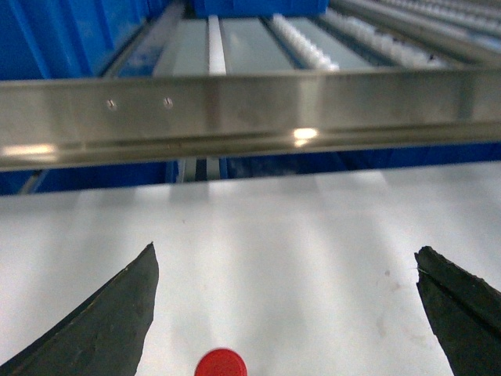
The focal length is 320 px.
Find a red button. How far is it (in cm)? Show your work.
Pixel: (221, 362)
Edge pixels: (200, 362), (243, 362)
Size in pixels = 243 − 200 = 43 px
Actual size ≈ 3.1 cm
Distance = focal length × actual size ÷ size in pixels = 320 × 3.1 ÷ 43 = 23.1 cm
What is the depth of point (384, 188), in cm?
46.0
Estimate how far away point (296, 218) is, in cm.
41.5
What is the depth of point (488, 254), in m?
0.387
